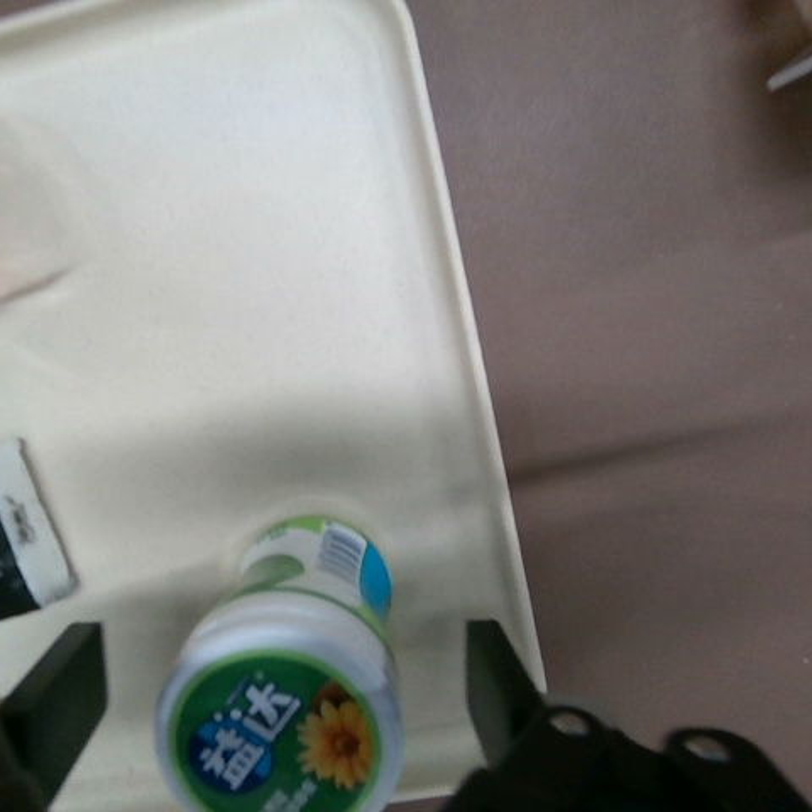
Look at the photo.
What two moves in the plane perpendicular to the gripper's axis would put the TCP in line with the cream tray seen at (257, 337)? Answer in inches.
left: 0.6 inches, up: 2.7 inches
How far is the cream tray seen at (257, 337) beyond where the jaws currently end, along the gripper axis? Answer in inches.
around 2.5 inches
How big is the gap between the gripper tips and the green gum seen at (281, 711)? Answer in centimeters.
around 2.1 centimeters
